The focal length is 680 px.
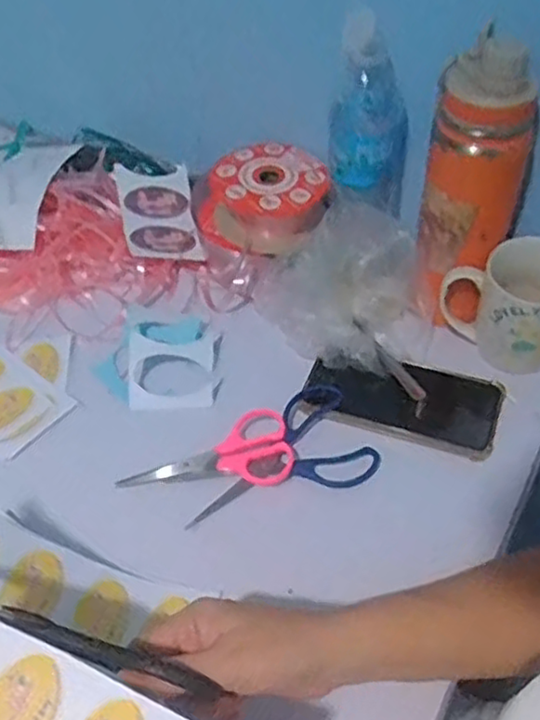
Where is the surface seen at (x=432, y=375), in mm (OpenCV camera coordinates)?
(144, 17, 597)

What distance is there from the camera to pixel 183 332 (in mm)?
640

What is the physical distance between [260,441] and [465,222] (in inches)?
9.58

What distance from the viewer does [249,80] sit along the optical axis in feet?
2.372

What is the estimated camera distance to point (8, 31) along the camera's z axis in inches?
34.86

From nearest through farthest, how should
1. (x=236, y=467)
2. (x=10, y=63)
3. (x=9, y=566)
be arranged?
(x=9, y=566)
(x=236, y=467)
(x=10, y=63)

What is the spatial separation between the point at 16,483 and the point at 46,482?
2.5 cm

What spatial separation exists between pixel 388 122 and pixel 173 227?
24.6cm

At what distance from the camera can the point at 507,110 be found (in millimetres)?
505

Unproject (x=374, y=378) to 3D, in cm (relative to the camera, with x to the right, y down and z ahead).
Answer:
(9.2, 1.9, 59.8)

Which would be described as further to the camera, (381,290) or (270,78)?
(270,78)

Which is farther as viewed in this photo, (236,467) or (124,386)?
(124,386)

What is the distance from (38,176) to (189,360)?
0.283 meters

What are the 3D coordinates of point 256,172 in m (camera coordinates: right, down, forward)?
(-0.010, -0.171, 0.689)

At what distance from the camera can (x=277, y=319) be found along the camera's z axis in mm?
619

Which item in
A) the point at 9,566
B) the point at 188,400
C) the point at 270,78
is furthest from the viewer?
the point at 270,78

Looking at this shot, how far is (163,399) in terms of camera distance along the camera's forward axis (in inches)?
23.83

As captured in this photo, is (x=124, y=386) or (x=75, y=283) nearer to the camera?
(x=124, y=386)

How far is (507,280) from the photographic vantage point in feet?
2.033

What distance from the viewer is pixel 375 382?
59.6 centimetres

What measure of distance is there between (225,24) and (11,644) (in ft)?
1.912

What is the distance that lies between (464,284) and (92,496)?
36.0 cm

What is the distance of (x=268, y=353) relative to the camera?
0.615 meters
